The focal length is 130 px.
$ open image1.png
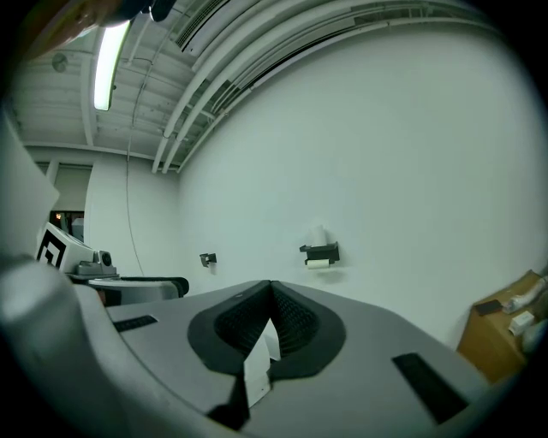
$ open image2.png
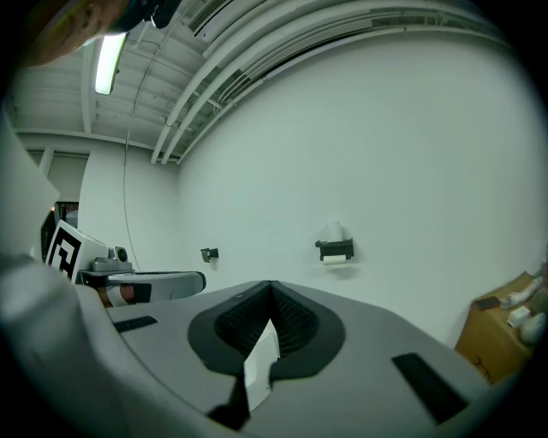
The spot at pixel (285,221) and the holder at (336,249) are 13.9 inches apart.
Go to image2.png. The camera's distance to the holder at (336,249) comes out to 24.5 inches.
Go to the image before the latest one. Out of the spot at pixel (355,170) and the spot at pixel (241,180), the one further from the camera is the spot at pixel (241,180).
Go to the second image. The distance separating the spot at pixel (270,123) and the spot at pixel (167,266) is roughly 95.4 inches.
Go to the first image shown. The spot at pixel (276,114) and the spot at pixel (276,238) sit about 38.0 inches from each other.
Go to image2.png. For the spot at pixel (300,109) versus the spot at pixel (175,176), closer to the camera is the spot at pixel (300,109).
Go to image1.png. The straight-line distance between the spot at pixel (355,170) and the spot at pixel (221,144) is 55.3 inches.
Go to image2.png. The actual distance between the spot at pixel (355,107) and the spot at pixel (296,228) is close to 34.0 inches.
